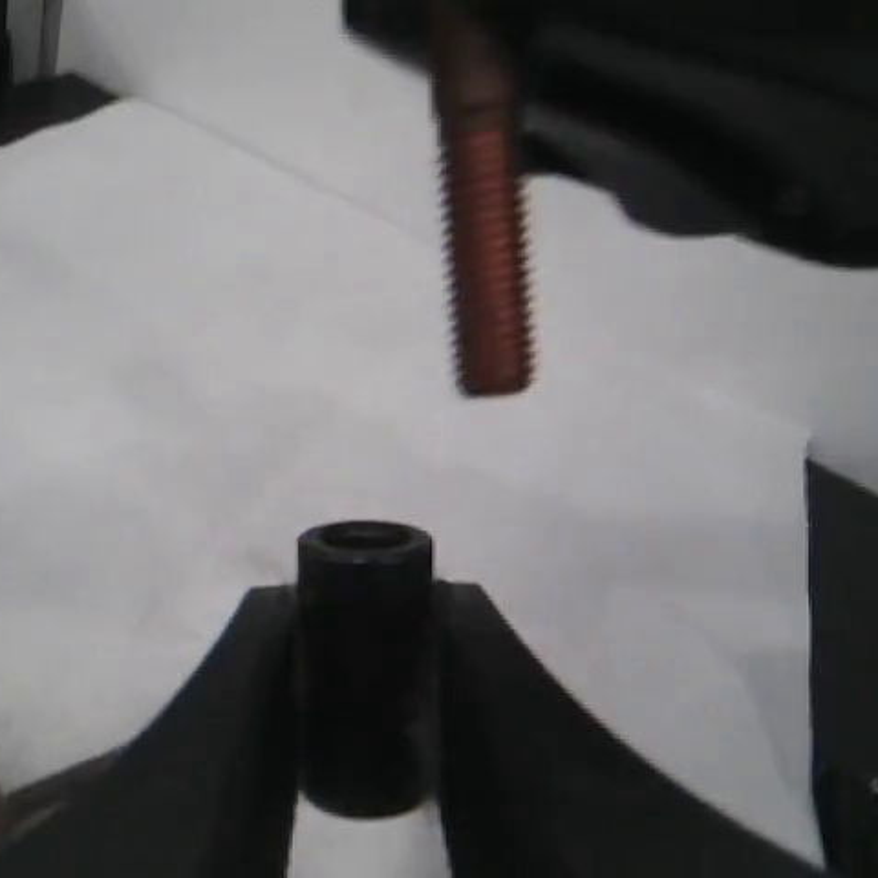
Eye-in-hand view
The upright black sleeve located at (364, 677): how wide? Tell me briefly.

The upright black sleeve located at (364, 677) is approximately 1.6 cm in width.

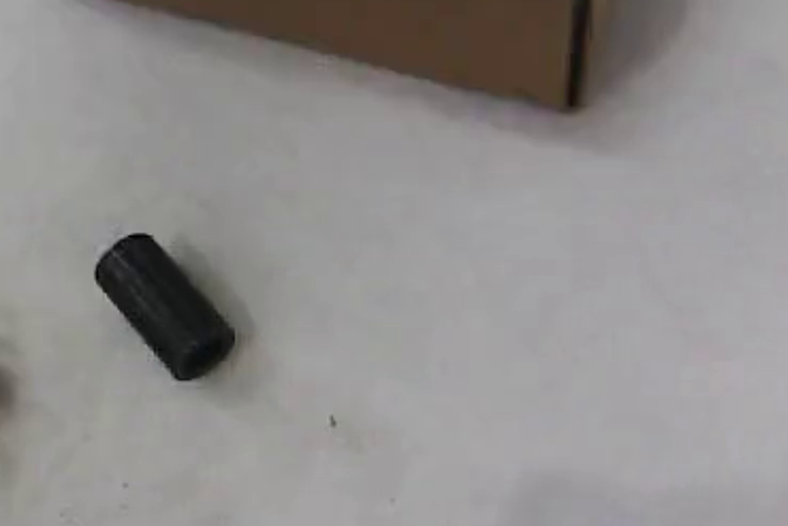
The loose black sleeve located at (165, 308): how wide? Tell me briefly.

The loose black sleeve located at (165, 308) is approximately 1.8 cm in width.

